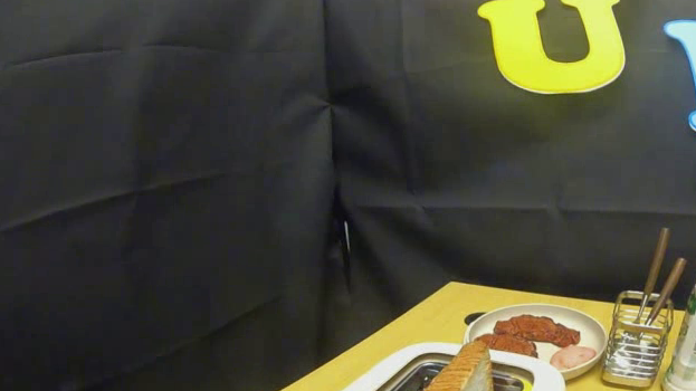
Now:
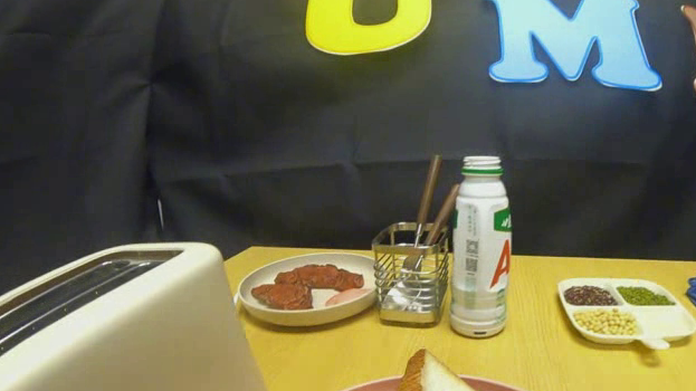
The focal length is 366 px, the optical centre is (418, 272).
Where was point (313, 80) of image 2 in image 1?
[509, 117]
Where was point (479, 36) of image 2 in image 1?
[671, 79]
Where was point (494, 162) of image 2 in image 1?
out of view
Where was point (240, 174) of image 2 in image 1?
[441, 208]
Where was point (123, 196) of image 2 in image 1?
[313, 219]
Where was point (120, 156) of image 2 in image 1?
[304, 179]
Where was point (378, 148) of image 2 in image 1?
[585, 193]
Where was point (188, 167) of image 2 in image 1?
[381, 194]
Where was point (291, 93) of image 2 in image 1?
[491, 129]
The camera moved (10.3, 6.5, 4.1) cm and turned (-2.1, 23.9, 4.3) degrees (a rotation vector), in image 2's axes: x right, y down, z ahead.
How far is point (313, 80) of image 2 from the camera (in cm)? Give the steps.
Match in image 1: (509, 117)
Lens distortion: too large to triangulate
Depth by eye ≈ 66.1 cm
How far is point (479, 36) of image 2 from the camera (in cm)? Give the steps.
Match in image 1: (671, 79)
Lens distortion: too large to triangulate
Depth by eye ≈ 58.2 cm
